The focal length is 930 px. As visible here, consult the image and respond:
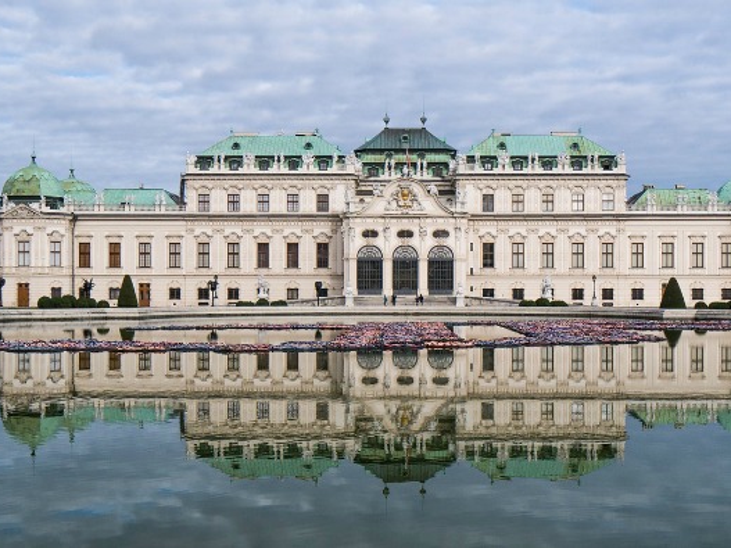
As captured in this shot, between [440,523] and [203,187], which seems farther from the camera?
[203,187]

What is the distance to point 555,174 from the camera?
78910 mm

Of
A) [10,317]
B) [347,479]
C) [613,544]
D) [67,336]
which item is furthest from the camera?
[10,317]

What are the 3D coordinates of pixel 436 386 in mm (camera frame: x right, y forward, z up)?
(1861, 24455, -2953)

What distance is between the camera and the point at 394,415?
20242 mm

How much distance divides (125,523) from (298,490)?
9.05 ft

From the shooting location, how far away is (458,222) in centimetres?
7650

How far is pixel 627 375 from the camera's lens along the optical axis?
26961 millimetres

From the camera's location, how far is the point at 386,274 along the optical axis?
7667 centimetres

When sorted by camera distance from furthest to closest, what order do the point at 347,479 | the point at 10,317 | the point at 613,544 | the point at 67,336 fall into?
the point at 10,317 > the point at 67,336 > the point at 347,479 > the point at 613,544

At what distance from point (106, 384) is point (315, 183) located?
5557 centimetres

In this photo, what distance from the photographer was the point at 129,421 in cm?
2002

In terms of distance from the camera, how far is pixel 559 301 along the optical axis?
69.1 m

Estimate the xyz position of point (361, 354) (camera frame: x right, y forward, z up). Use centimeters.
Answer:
(-14, 3295, -284)

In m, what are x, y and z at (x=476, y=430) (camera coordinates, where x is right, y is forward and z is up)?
(2.20, 18.45, -3.11)

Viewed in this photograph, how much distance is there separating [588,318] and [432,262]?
20078mm

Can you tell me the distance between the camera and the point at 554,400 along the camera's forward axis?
72.8 ft

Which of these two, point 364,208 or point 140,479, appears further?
point 364,208

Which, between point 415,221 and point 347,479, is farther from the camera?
point 415,221

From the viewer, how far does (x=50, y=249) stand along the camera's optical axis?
7968 cm

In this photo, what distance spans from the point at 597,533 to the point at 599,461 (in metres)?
3.99

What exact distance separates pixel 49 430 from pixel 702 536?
12.8 meters

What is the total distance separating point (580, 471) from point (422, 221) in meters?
62.0
